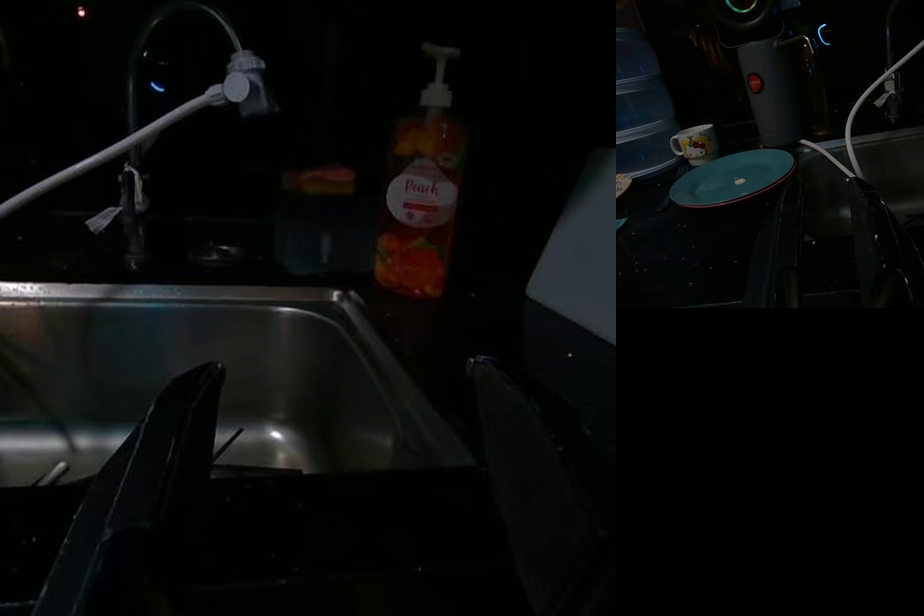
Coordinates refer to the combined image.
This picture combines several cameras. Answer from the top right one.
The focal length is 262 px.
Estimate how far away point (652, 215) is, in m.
0.422
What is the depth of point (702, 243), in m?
0.325
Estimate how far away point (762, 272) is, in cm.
6.3
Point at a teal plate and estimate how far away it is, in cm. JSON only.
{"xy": [733, 178], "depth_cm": 51.3}
